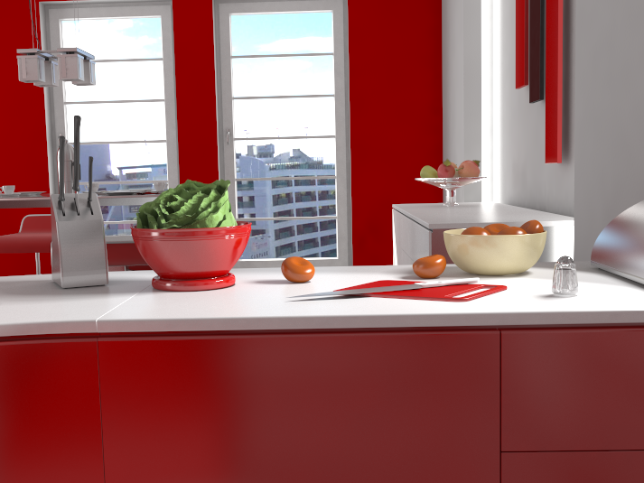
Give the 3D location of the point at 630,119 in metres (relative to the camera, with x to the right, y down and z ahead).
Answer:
(0.87, -0.34, 2.28)

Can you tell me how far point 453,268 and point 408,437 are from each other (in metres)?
0.58

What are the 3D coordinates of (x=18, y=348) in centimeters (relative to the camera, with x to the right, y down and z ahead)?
(-45, 16, 118)

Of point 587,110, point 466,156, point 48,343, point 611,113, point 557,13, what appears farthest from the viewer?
point 466,156

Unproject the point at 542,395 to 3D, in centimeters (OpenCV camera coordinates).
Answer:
(33, 23, 119)

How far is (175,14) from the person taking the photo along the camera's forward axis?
19.5 feet

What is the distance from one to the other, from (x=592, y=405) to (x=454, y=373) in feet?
0.69

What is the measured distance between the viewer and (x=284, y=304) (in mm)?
1290

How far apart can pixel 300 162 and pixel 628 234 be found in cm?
474

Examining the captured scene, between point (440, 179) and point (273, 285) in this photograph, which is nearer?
point (273, 285)

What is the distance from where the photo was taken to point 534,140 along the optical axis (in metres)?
4.17

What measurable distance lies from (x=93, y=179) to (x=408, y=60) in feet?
8.45

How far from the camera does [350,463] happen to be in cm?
121

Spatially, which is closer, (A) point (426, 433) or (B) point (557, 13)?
(A) point (426, 433)

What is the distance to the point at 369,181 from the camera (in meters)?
6.05

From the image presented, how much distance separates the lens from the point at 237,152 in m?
6.17

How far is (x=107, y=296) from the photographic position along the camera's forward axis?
4.64 feet

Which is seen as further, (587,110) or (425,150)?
(425,150)

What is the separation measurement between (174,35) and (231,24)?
44cm

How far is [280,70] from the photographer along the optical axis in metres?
6.11

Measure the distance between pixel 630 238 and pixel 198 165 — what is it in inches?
190

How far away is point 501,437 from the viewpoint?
1.20 m

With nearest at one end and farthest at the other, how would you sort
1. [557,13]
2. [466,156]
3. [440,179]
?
[557,13] → [440,179] → [466,156]
